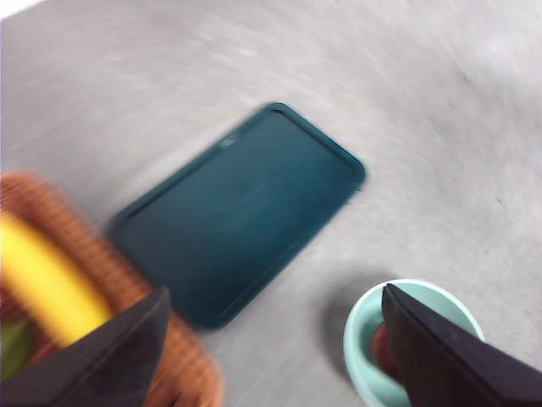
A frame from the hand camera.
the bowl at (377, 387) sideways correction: 90 mm right.
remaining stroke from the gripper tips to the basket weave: 131 mm.
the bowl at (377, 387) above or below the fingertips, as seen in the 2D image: Below.
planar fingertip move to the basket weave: 72 mm left, 166 mm down.
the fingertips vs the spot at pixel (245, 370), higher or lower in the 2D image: Higher.
